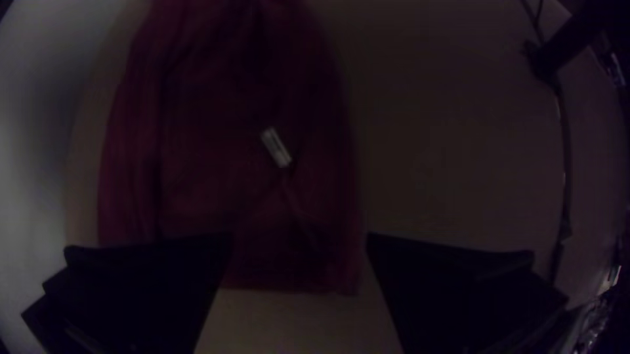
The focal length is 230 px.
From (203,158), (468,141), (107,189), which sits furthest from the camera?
(107,189)

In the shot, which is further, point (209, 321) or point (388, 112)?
point (209, 321)

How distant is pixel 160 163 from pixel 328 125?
0.151 m

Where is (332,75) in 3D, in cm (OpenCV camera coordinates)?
(2.4, -7.8, 15.2)

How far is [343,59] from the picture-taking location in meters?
0.151

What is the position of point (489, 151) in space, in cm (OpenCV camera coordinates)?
(13.8, -2.2, 12.0)

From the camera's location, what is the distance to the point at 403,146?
138 mm

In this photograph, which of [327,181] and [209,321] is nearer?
[327,181]

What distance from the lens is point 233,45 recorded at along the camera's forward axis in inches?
6.63

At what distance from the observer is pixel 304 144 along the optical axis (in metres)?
0.144

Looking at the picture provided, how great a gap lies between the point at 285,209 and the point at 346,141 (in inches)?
2.34

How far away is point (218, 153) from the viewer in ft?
0.527

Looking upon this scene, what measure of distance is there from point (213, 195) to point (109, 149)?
17.1 centimetres

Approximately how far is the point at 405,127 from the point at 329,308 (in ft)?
0.449

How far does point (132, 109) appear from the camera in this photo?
19.3 centimetres

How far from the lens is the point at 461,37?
12.5 centimetres

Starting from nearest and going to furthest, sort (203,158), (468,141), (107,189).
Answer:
(468,141), (203,158), (107,189)

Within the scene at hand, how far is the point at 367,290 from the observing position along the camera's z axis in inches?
5.42

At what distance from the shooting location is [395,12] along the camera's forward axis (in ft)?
0.463

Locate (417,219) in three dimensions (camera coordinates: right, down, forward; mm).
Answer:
(78, 25, 133)

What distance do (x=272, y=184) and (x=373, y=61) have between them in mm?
116

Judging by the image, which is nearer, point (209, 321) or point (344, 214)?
point (344, 214)

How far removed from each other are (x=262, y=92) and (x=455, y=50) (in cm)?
16.1
